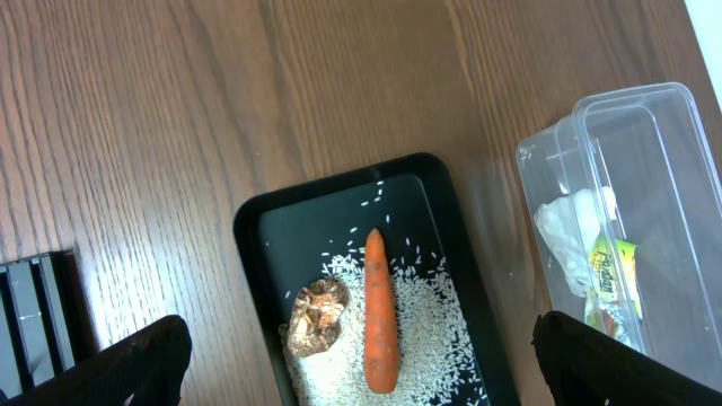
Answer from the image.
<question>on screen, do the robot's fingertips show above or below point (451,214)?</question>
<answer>Below.</answer>
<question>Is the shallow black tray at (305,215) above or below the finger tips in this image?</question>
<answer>Above.</answer>
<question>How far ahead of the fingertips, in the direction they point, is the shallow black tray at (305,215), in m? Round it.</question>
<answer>Roughly 0.22 m.</answer>
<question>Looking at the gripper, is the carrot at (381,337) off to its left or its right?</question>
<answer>Right.</answer>
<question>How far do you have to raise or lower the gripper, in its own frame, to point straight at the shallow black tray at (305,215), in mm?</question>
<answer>Down 81 mm.</answer>
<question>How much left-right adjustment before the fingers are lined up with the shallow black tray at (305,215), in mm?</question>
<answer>Left 51 mm.</answer>
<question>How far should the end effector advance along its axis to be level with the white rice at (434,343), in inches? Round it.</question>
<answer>Roughly 7 in.</answer>
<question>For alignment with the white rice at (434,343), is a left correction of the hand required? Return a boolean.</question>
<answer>False</answer>
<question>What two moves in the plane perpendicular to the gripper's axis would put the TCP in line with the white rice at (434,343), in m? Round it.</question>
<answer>Right 0.07 m and down 0.19 m.</answer>
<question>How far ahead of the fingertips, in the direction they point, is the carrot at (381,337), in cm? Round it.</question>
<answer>Roughly 15 cm.</answer>
